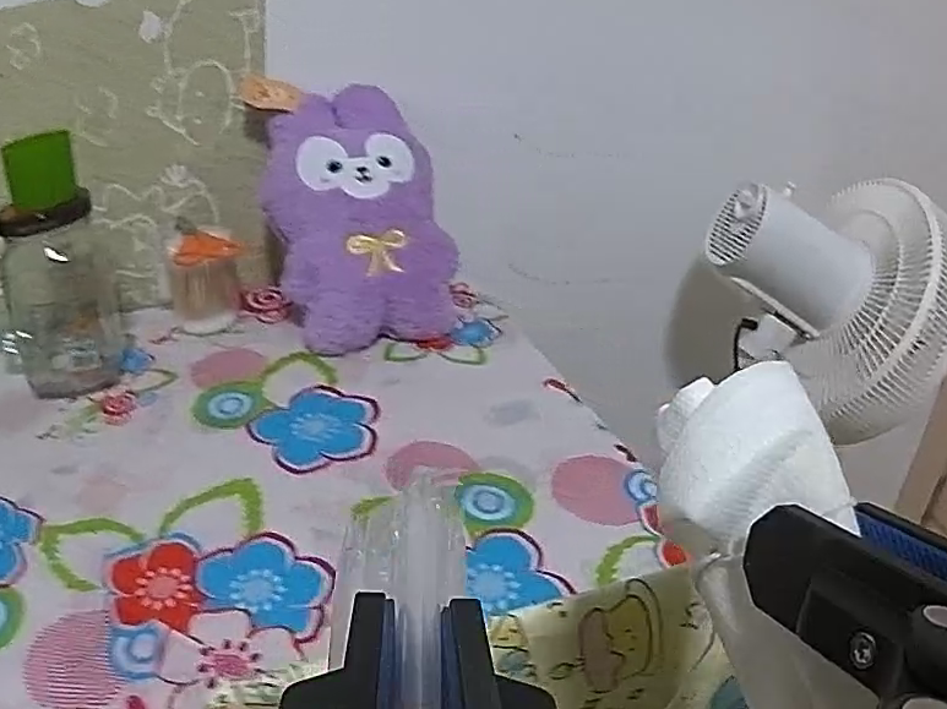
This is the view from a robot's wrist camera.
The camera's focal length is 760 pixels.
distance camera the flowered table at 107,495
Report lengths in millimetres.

Roughly 422 millimetres

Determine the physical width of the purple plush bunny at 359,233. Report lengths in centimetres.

Roughly 12.2 centimetres

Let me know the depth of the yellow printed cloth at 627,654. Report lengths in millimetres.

Roughly 235 millimetres

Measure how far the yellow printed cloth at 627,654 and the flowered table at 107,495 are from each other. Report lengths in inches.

Roughly 12.4 inches

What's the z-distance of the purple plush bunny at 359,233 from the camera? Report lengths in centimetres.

Roughly 53.7 centimetres

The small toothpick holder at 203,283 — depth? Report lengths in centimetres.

Roughly 56.7 centimetres

